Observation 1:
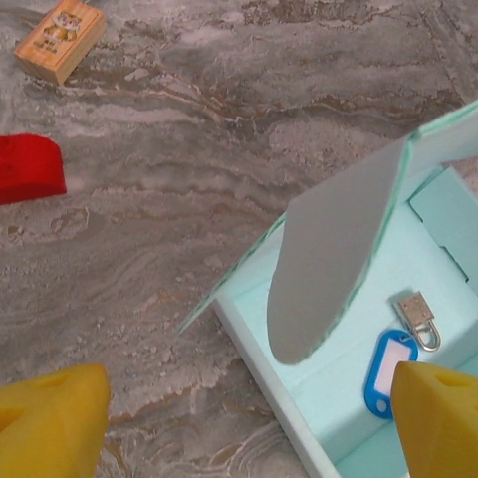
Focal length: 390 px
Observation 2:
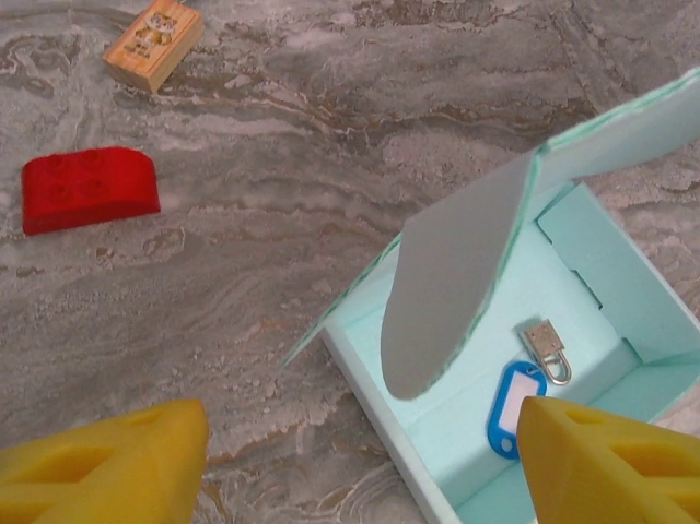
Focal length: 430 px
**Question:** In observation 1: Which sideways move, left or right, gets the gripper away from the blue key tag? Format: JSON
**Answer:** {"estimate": "left"}

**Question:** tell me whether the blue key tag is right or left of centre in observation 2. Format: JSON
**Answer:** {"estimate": "right"}

